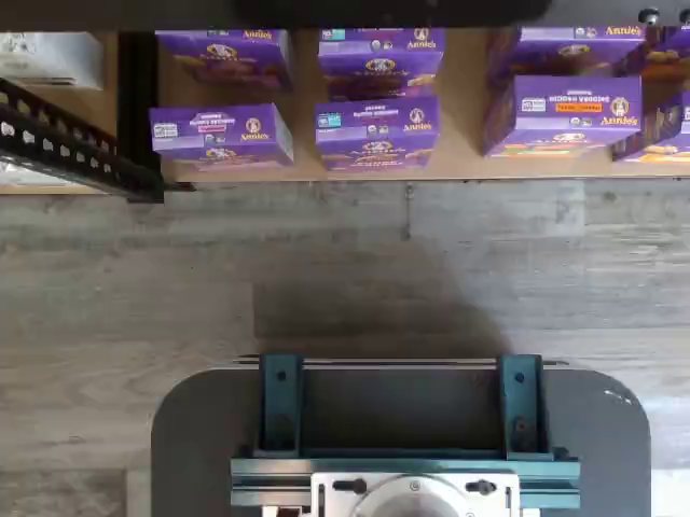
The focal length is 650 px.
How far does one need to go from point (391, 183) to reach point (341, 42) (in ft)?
1.031

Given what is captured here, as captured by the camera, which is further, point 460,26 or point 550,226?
point 550,226

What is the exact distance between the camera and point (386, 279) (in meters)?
1.000

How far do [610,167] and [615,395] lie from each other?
39.0cm

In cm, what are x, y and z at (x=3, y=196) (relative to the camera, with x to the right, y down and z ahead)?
(-54.6, -11.5, 102.0)

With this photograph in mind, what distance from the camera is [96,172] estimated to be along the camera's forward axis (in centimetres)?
76.4

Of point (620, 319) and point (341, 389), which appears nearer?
point (341, 389)

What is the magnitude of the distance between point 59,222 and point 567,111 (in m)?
0.761

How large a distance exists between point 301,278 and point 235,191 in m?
0.169

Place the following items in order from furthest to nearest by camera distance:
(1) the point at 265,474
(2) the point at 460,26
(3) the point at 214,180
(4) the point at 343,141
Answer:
(3) the point at 214,180
(4) the point at 343,141
(1) the point at 265,474
(2) the point at 460,26

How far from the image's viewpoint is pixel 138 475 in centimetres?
101.9

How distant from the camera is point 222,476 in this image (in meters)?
0.671

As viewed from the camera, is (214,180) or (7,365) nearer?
(214,180)

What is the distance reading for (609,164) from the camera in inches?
36.27

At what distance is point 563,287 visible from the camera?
38.98 inches

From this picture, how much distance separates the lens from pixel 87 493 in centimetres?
102.2

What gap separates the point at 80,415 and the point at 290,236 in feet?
1.414

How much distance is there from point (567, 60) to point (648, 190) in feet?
1.027

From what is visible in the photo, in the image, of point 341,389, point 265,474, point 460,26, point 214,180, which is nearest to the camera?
point 460,26

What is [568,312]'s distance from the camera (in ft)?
3.249

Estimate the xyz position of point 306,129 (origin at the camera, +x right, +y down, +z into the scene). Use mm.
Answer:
(-68, -201, 930)

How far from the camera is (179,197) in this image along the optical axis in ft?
3.316

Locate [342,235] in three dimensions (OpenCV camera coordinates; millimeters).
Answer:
(-18, -54, 1002)
